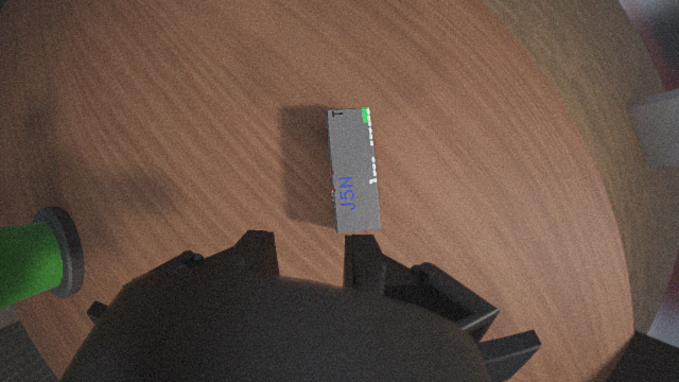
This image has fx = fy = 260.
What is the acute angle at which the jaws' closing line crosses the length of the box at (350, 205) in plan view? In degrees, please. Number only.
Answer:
83
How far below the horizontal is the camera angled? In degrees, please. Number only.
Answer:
86
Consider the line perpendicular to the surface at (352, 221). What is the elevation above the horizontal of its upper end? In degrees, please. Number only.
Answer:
90
